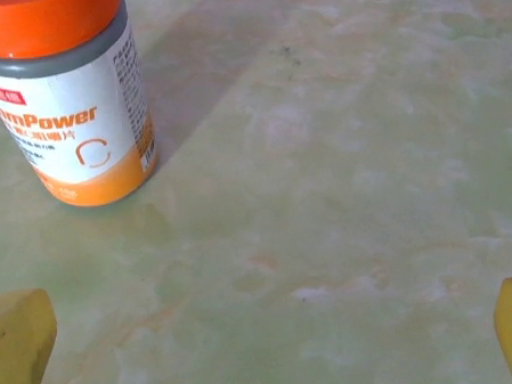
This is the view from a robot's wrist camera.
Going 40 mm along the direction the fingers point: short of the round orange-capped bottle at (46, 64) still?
yes

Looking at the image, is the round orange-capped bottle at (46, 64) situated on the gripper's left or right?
left

